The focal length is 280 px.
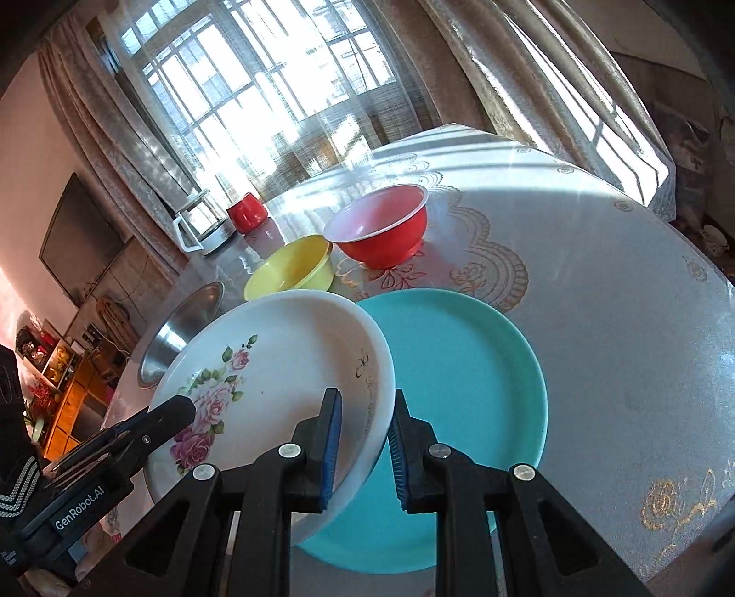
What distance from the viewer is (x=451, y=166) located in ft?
1.388

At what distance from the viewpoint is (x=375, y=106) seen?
0.851 m

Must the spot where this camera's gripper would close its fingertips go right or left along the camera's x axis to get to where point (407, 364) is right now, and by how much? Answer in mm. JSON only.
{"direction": "right", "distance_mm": 31}

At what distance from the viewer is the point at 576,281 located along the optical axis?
0.176m

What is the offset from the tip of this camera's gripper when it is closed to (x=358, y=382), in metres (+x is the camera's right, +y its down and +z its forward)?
(-0.003, -0.007, 0.005)

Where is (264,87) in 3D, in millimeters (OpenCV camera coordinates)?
(-381, -918, 780)

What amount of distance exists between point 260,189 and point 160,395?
1127mm

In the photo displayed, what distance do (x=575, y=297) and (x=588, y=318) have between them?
0.89 inches

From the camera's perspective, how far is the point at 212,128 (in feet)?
2.956

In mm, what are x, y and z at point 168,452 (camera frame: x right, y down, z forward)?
(-115, 78, 125)

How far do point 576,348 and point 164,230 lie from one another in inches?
52.82

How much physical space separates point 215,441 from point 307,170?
113.5 cm

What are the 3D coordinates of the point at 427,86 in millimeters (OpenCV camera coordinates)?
(223, -786, 685)

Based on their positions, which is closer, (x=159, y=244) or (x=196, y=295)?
(x=196, y=295)

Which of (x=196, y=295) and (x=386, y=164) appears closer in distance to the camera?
(x=196, y=295)

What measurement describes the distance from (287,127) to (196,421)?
3.749 feet

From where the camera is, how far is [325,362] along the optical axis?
150mm

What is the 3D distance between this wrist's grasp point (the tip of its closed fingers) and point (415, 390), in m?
0.063

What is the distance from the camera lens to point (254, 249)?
0.544 meters

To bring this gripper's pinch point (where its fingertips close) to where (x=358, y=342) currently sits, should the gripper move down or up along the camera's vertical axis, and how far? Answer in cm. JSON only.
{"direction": "up", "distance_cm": 2.6}

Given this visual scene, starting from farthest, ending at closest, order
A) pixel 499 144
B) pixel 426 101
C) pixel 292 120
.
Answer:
pixel 292 120 > pixel 426 101 > pixel 499 144

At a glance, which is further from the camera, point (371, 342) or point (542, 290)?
point (542, 290)

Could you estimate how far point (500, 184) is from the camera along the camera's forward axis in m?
0.316

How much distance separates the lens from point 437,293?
216mm

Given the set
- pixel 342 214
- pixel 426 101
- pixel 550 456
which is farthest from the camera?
pixel 426 101

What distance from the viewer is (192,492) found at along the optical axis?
5.5 centimetres

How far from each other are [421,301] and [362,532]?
0.562ft
